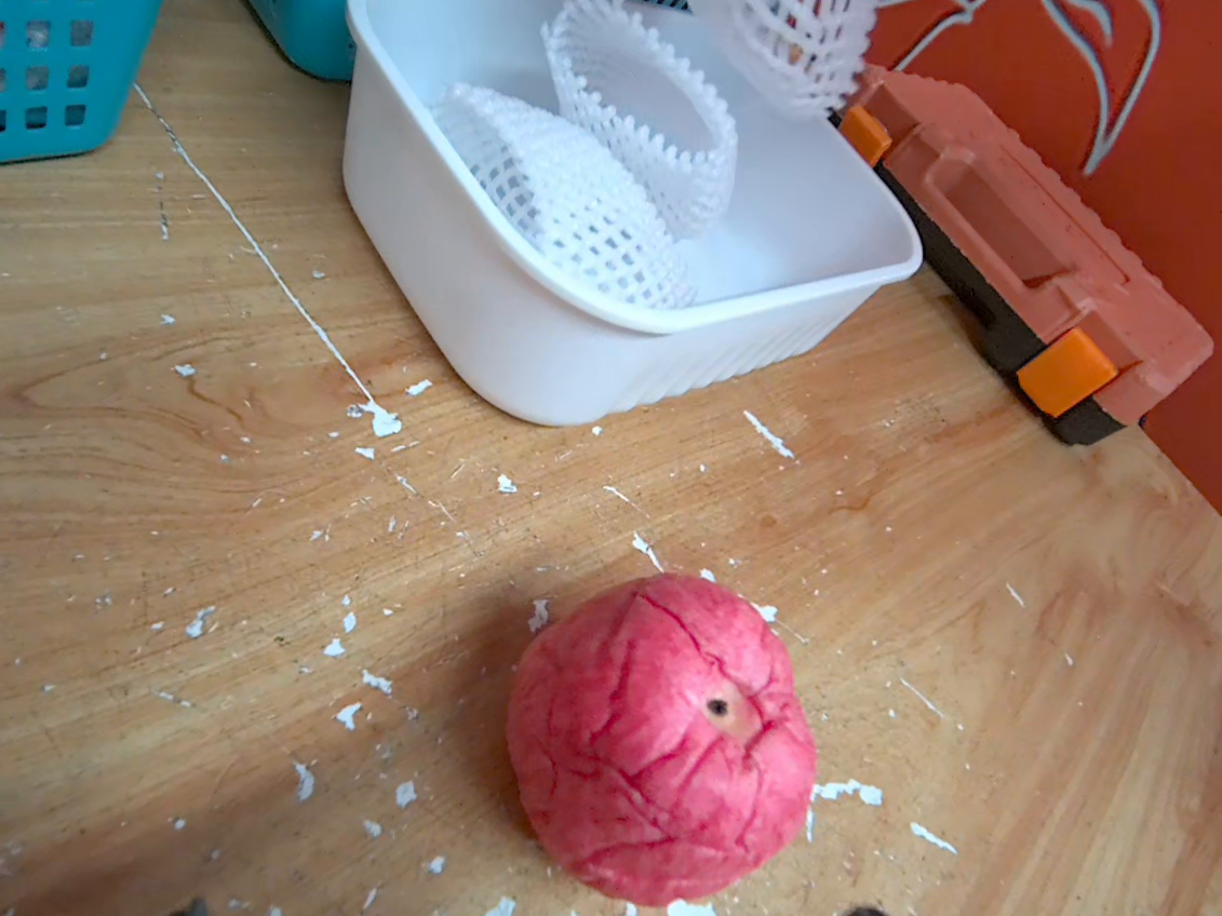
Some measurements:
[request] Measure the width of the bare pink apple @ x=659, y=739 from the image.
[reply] Approx. 0.066m
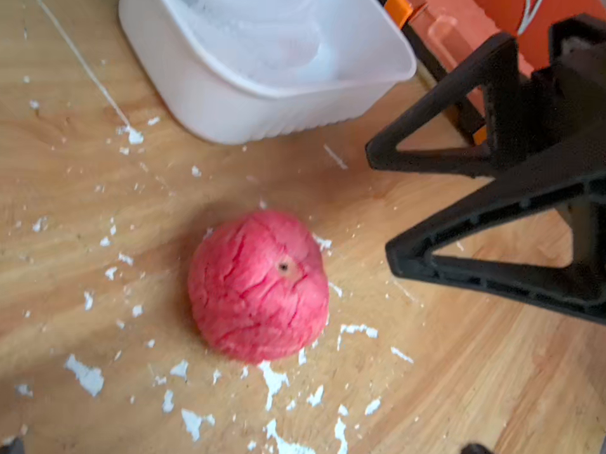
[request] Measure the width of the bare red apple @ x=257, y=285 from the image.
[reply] Approx. 0.066m
